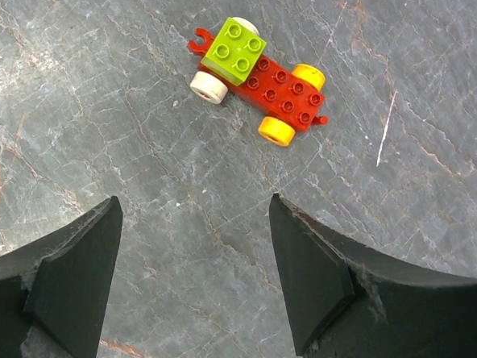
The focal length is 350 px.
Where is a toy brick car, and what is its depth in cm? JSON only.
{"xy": [279, 91], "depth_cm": 26.0}
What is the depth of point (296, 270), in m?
0.112
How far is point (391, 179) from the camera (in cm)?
31.2
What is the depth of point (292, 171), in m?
0.295
